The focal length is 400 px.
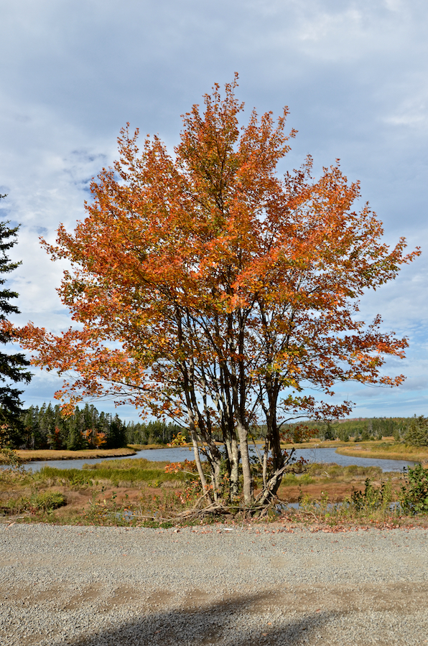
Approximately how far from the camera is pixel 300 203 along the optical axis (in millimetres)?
9672

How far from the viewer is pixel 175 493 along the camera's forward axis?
10953 millimetres

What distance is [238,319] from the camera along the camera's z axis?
9.92 meters

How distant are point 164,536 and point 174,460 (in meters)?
41.5

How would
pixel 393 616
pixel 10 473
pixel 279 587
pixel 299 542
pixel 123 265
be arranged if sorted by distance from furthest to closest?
pixel 10 473
pixel 123 265
pixel 299 542
pixel 279 587
pixel 393 616

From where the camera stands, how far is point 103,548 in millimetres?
6590

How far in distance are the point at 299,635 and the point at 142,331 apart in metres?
6.72

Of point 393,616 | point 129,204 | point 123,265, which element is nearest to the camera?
point 393,616

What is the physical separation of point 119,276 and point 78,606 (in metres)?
5.95

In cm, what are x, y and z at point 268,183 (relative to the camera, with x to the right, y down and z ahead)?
(135, -347, 982)

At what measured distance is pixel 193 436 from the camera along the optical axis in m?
9.79

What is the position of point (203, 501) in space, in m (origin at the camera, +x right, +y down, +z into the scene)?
(-0.26, 4.49, 9.96)

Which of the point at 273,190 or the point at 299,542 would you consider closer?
the point at 299,542

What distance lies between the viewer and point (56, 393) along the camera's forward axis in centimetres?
932

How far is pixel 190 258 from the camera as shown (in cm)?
872

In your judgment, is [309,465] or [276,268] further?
[309,465]

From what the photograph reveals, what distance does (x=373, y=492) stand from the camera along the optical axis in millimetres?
10000

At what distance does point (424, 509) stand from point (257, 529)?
174 inches

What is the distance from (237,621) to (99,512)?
6.60m

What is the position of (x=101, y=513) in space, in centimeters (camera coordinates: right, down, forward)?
(-273, 462, 959)

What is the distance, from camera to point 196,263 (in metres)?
8.96

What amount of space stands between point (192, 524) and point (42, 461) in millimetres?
51259
